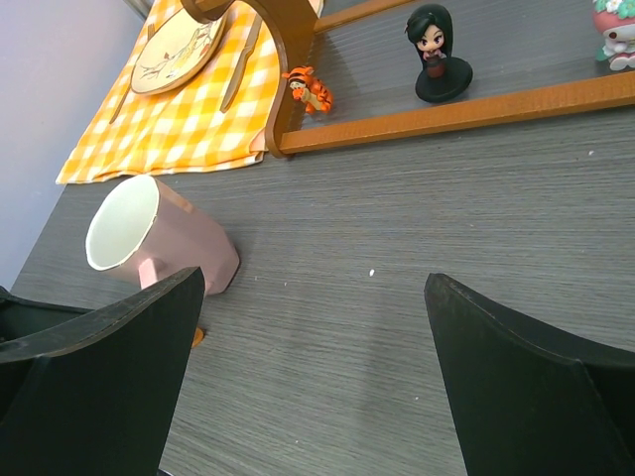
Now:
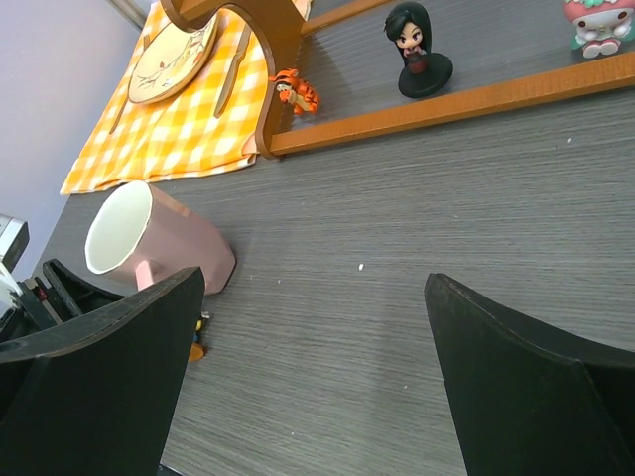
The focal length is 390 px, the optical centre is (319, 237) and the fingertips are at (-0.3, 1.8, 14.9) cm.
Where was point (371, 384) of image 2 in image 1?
[380, 394]
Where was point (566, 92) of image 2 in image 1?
[590, 104]
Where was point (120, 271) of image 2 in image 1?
[123, 268]
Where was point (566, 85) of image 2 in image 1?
[591, 97]
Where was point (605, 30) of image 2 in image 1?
[634, 42]
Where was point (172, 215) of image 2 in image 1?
[176, 211]
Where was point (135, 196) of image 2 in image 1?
[141, 191]
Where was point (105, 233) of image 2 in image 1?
[108, 228]
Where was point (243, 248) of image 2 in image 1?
[248, 248]
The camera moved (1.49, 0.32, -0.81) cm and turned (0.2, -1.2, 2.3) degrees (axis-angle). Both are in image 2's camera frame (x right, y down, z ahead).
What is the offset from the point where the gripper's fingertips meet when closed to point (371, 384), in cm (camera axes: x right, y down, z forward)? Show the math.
Same point in image 1: (380, 394)
Lens distortion: small
With the camera's turn undone = (380, 394) rotated by (-0.2, 1.2, -2.3) degrees = (395, 393)
Parallax in x = 395 - 371 = 24 px
Pixels from centre = 395 - 319 = 76 px
Depth = (focal length · move right - pixels from centre · move ahead) / parallax = (390 · 1.49 - 76 · (-0.81)) / 24 = (581.1 - (-61.56)) / 24 = 642.66 / 24 = 26.8 cm
Right of the camera ≈ 3.7 cm
Down from the camera ≈ 10.2 cm
From the fingertips = (right, down, depth) - fingertips = (3.7, 10.2, 26.8) - (-0.3, 1.8, 14.9) = (4.0, 8.4, 11.9) cm
Is that point where the fingertips would close? no
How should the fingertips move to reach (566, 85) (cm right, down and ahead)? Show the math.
Same point in image 1: (591, 97)
Lens distortion: small
With the camera's turn undone = (591, 97) rotated by (-0.2, 1.2, -2.3) degrees = (597, 85)
Parallax in x = 597 - 566 = 31 px
Pixels from centre = 597 - 319 = 278 px
Depth = (focal length · move right - pixels from centre · move ahead) / parallax = (390 · 1.49 - 278 · (-0.81)) / 31 = (581.1 - (-225.18)) / 31 = 806.28 / 31 = 26.0 cm
Right of the camera ≈ 16.7 cm
Down from the camera ≈ -10.3 cm
From the fingertips = (right, down, depth) - fingertips = (16.7, -10.3, 26.0) - (-0.3, 1.8, 14.9) = (17.0, -12.1, 11.1) cm
Is that point where the fingertips would close? no
